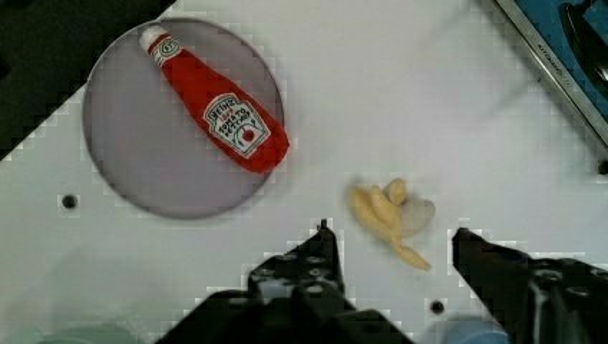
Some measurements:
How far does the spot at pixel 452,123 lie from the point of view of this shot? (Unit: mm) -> 574 millimeters
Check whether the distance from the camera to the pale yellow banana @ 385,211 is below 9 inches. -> nope
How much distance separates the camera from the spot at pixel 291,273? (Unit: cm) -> 12.3 centimeters
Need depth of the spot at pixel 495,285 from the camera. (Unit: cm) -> 14.6 centimeters
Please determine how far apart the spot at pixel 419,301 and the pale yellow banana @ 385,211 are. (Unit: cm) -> 12.8 centimeters
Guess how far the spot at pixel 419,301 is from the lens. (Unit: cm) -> 57.1 centimeters
